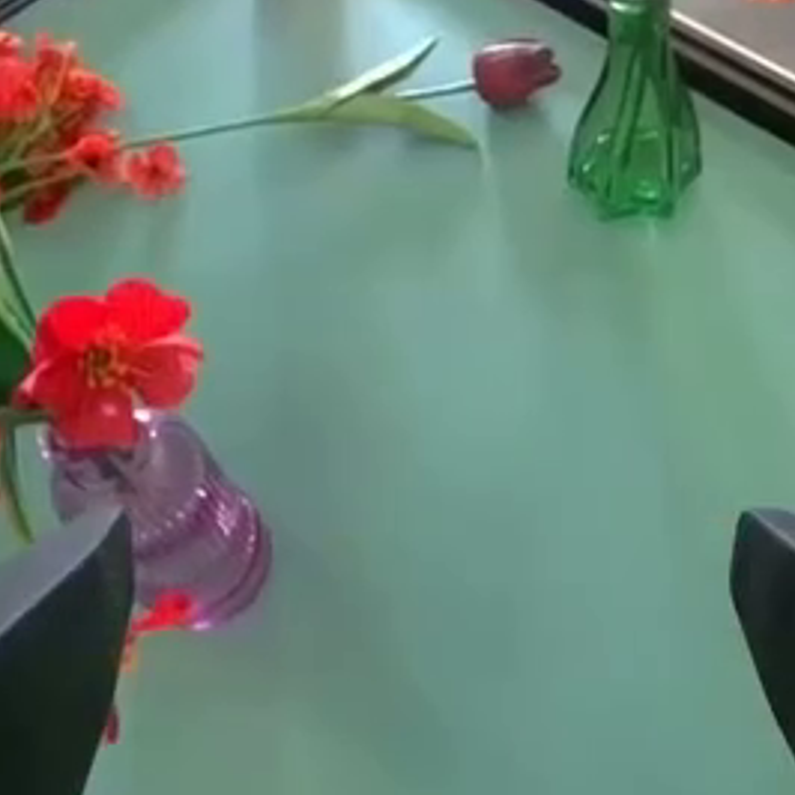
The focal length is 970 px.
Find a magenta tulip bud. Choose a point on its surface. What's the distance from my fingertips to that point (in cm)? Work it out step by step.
Where the fingertips would meet: at (458, 560), depth ≈ 10.9 cm
Magenta tulip bud: at (512, 64), depth ≈ 52.1 cm
Forward = object depth - fingertip depth = 52.1 - 10.9 = 41.2 cm
Right of the fingertips ≈ 6.9 cm
Down from the fingertips ≈ -19.6 cm
Total distance = √(forward² + right² + down²) = √(41.2² + 6.9² + (-19.6)²) = 46.1 cm
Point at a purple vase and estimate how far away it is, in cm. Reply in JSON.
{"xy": [201, 536], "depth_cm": 37.7}
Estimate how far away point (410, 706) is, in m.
0.385
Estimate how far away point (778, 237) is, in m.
0.460
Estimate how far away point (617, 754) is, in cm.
35.9
